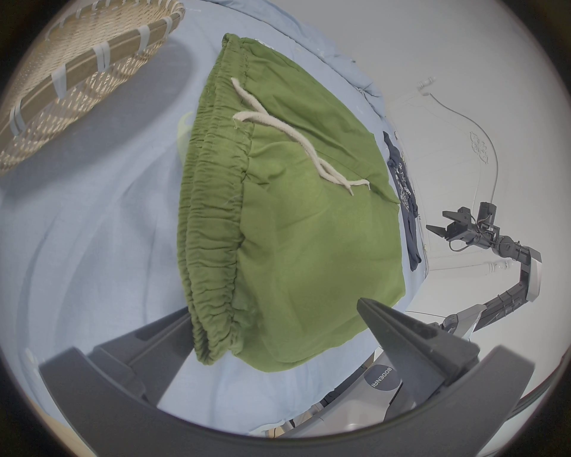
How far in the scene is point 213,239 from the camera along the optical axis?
8.4 cm

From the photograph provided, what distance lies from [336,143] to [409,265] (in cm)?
51.0

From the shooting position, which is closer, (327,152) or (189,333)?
(189,333)

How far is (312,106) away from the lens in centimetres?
16.9

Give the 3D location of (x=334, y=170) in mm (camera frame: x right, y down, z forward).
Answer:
(61, -74, 182)

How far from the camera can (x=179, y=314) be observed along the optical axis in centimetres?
6.3

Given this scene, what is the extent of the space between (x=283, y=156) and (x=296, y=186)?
2.7cm

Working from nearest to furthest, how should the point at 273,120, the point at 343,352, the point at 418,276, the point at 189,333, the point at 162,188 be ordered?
the point at 189,333 → the point at 162,188 → the point at 273,120 → the point at 343,352 → the point at 418,276

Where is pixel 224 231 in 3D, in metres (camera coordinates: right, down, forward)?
(-0.037, 0.002, 0.089)

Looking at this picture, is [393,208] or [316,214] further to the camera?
[393,208]

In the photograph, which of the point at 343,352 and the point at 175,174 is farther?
the point at 343,352

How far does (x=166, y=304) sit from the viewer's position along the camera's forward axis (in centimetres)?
8.0

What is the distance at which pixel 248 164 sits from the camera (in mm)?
101

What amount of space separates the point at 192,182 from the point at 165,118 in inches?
3.20

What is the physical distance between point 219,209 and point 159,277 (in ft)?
0.205

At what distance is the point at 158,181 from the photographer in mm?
89

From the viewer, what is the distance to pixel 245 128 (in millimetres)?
103

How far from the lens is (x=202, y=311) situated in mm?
69

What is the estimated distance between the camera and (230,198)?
0.093 meters

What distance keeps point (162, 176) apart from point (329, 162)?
190 mm

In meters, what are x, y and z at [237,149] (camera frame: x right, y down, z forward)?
(-0.034, -0.056, 0.098)

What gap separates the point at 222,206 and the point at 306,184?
0.233 feet

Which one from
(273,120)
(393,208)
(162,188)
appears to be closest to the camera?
(162,188)
